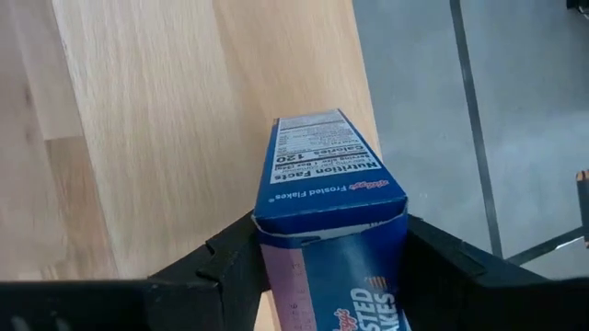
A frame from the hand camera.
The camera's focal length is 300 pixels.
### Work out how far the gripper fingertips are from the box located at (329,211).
approximately 3 centimeters

